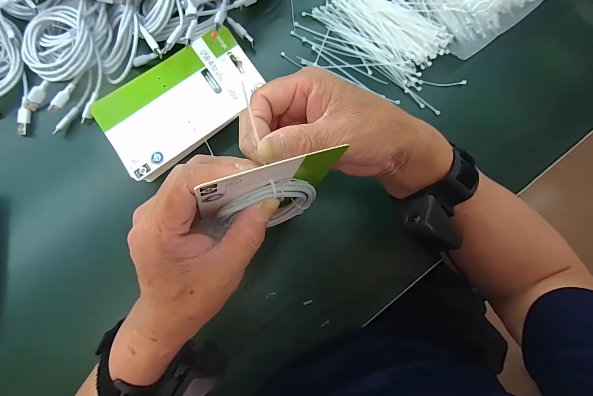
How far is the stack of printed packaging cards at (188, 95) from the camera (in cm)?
34.5
